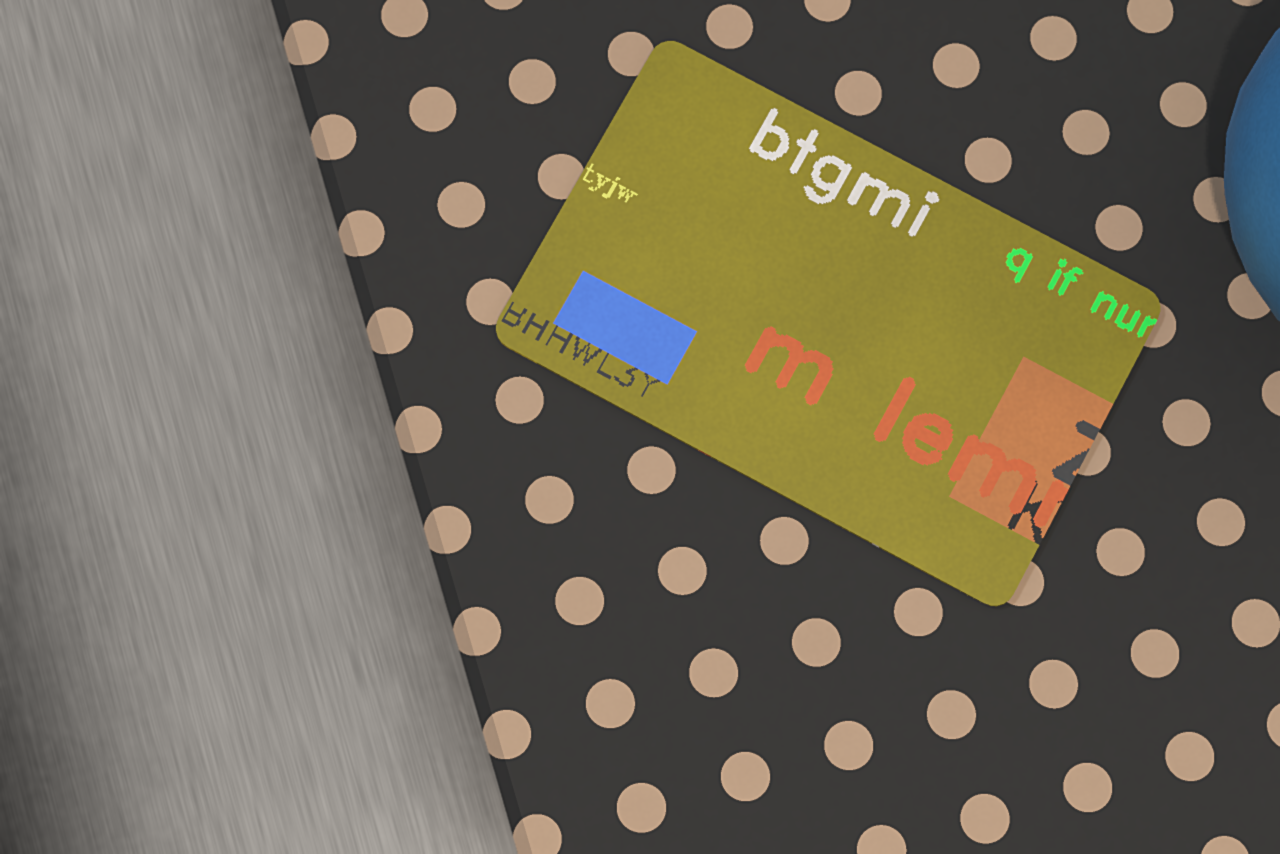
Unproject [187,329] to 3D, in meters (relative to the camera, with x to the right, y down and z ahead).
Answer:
(-0.191, -0.041, 1.227)

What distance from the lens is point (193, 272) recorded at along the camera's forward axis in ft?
4.042

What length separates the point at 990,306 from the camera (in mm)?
433

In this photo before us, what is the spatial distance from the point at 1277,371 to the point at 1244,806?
65 millimetres

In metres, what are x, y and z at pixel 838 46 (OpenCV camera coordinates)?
(0.030, -0.058, 0.442)

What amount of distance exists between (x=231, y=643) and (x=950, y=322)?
0.803m

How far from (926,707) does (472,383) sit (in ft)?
0.268

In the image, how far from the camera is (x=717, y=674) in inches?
16.59

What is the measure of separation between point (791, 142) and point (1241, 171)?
71 millimetres

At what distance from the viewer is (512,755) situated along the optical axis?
418 mm

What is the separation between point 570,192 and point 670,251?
0.018 meters

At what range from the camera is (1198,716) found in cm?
42.2

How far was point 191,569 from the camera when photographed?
1.205m

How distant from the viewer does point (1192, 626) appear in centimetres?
42.5

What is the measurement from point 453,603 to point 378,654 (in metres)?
0.783

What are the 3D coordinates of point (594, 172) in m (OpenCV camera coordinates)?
(-0.007, -0.038, 0.436)

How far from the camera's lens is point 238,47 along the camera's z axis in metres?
1.254

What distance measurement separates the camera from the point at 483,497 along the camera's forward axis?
42.6 centimetres
